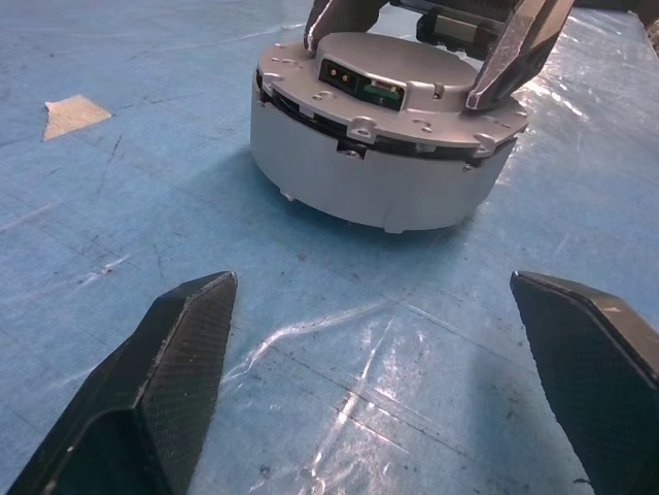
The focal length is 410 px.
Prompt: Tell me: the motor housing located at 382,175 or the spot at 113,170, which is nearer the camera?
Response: Looks like the motor housing located at 382,175.

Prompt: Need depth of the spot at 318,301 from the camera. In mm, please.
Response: Roughly 113 mm.

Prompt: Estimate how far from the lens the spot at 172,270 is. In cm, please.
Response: Close to 11.2 cm.

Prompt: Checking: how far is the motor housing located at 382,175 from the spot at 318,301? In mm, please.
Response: About 39 mm, straight-line.

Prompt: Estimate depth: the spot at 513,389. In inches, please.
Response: Its depth is about 4.0 in.

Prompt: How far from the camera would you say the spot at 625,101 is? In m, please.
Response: Approximately 0.318 m.

